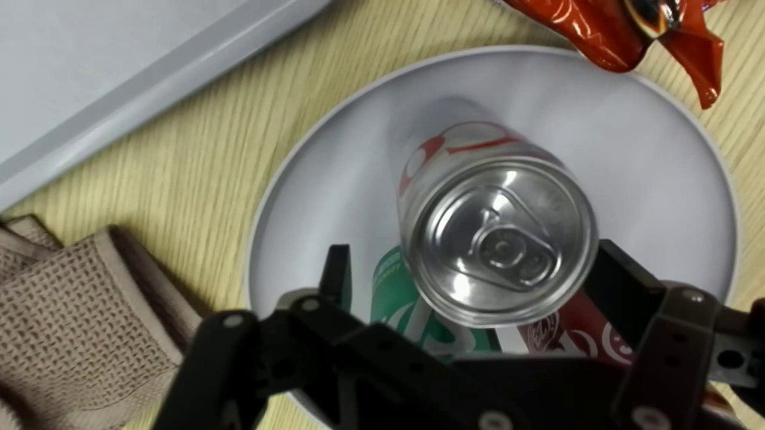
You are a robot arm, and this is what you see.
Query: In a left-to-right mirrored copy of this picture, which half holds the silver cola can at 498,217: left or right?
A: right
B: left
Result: B
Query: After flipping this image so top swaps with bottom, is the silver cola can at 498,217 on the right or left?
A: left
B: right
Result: B
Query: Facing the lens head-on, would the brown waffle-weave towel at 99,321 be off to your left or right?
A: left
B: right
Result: B
